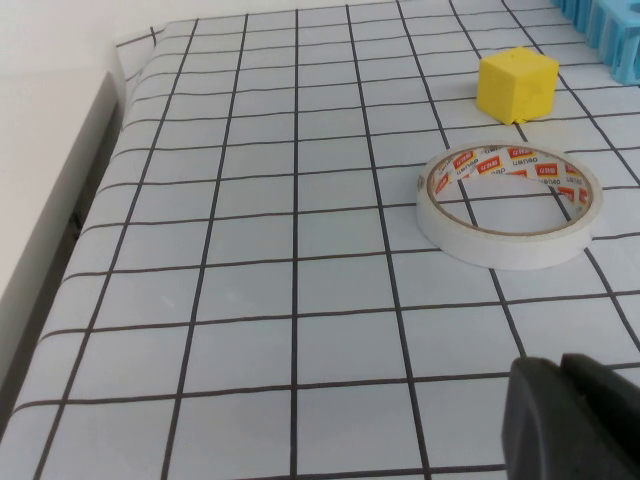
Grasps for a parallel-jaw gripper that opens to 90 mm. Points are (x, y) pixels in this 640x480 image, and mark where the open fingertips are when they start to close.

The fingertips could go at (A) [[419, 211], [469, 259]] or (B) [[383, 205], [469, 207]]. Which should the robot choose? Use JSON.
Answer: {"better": "B", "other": "too_narrow"}

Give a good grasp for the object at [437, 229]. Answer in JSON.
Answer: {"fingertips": [[399, 195], [454, 201]]}

